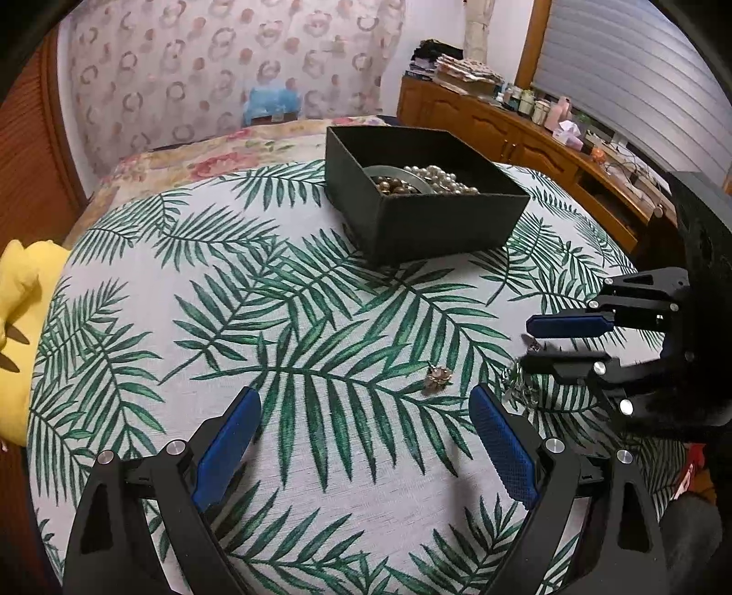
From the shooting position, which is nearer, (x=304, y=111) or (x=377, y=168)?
(x=377, y=168)

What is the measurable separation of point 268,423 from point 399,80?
239.7 cm

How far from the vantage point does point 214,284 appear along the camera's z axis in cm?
16.5

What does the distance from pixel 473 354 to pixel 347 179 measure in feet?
0.470

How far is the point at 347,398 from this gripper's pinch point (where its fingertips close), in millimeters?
13

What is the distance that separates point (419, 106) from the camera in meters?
1.611

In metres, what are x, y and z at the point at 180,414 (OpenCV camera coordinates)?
(-0.096, 0.053, 0.115)

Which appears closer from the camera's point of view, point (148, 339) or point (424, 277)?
point (148, 339)

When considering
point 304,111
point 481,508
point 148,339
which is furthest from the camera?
point 304,111

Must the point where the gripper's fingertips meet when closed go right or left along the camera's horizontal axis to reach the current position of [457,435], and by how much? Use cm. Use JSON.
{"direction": "right", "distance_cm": 4.7}

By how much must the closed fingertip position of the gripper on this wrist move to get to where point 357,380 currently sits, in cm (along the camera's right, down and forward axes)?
(-0.4, 0.0, 1.1)

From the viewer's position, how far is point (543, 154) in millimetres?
974

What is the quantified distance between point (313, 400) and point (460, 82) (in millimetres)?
1894

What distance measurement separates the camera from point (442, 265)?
19.7cm

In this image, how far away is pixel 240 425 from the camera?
0.094 metres

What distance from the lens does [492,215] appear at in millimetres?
179

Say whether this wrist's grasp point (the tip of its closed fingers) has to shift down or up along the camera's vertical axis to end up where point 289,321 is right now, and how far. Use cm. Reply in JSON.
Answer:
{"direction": "up", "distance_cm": 2.9}

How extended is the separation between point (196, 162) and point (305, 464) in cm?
118.1

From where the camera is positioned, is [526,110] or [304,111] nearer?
[526,110]

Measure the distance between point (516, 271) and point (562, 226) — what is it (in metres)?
0.154

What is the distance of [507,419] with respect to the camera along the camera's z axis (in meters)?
0.086

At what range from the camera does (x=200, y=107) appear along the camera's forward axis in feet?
4.039

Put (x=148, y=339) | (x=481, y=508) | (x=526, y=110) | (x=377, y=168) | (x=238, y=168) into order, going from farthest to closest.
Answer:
(x=526, y=110)
(x=238, y=168)
(x=377, y=168)
(x=148, y=339)
(x=481, y=508)

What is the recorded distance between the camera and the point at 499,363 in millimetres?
156

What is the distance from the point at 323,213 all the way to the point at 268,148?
3.185 ft

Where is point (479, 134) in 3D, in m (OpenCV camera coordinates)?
(0.641, -1.002, 1.273)

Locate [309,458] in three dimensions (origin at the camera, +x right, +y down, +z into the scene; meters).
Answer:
(-0.026, 0.067, 0.115)
